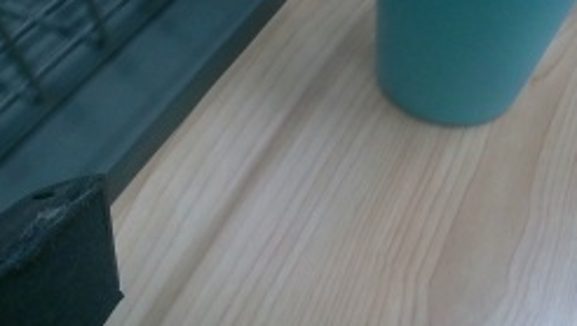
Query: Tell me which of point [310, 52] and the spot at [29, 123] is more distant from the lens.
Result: point [310, 52]
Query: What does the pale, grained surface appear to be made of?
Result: The surface appears to be made of wood or a wood-effect laminate.
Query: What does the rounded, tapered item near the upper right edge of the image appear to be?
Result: It appears to be the lower part of a cup or similar container.
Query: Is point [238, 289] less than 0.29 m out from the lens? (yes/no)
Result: yes
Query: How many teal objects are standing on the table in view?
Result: There is one teal object standing on the table.
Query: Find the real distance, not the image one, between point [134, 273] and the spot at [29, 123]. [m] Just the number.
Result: 0.062
